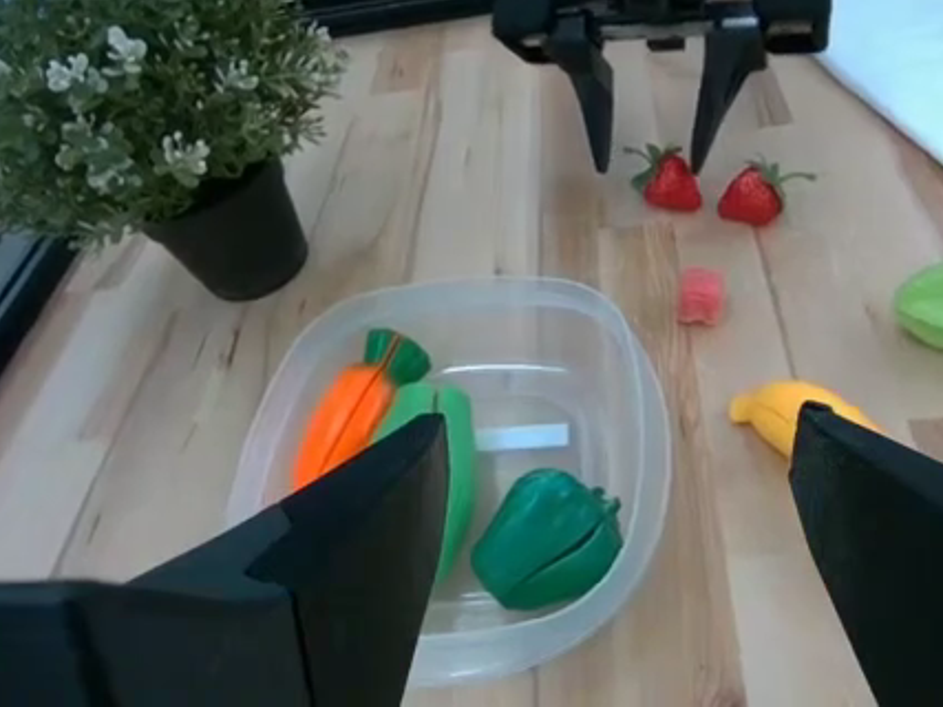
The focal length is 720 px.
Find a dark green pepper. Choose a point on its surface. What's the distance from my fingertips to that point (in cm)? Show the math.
Where the fingertips would meet: at (614, 441), depth ≈ 11.0 cm
Dark green pepper: at (548, 544), depth ≈ 25.6 cm
Ahead = object depth − fingertip depth = 25.6 − 11.0 = 14.6 cm
Right of the fingertips ≈ -1.0 cm
Down from the fingertips ≈ 6.2 cm
Distance = √(ahead² + right² + down²) = √(14.6² + (-1.0)² + 6.2²) = 15.9 cm
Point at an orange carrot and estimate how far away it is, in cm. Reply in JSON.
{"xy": [356, 398], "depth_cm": 31.3}
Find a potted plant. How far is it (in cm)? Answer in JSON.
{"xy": [140, 62], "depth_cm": 27.9}
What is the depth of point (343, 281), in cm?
43.0
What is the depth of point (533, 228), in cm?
43.5
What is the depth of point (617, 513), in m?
0.268
